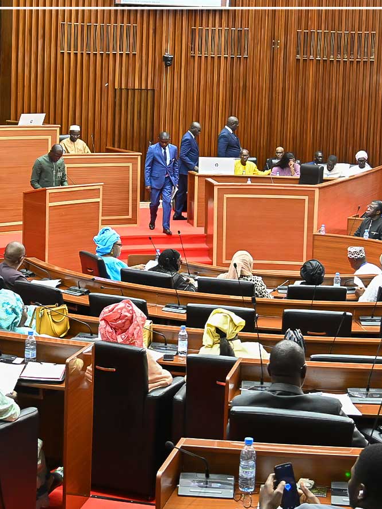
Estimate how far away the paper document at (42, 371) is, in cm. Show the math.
Opposite edges: (22, 371), (64, 375)
Actual span across the line of sight ≈ 21.8 cm
Span in the image = sqrt((64 - 22)^2 + (375 - 371)^2) = 42 px
Focal length ≈ 890 px
Distance from the camera = focal length * actual span / span in the image = 890 * 21.8 / 42 = 462.0 cm
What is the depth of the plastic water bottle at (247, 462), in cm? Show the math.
Opposite edges: (248, 437), (246, 493)
Actual span across the line of sight ≈ 20.5 cm
Span in the image = sqrt((248 - 246)^2 + (493 - 437)^2) = 56 px
Distance from the camera = focal length * actual span / span in the image = 890 * 20.5 / 56 = 325.8 cm
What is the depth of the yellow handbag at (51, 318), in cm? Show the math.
Opposite edges: (33, 321), (69, 321)
Actual span across the line of sight ≈ 23.1 cm
Span in the image = 69 - 33 = 36 px
Distance from the camera = focal length * actual span / span in the image = 890 * 23.1 / 36 = 571.1 cm
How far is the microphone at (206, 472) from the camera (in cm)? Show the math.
Opposite edges: (165, 441), (209, 478)
Actual span across the line of sight ≈ 21.0 cm
Span in the image = sqrt((209 - 165)^2 + (478 - 441)^2) = 57 px
Distance from the camera = focal length * actual span / span in the image = 890 * 21.0 / 57 = 327.9 cm
